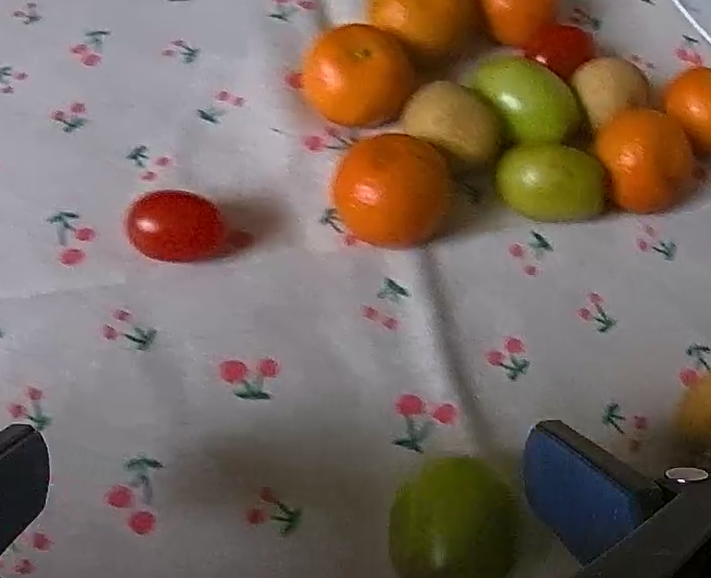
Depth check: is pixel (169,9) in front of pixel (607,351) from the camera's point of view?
Nope.

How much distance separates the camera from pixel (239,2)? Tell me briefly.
About 261 millimetres.

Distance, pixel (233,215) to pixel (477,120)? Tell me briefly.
About 75 millimetres, straight-line.

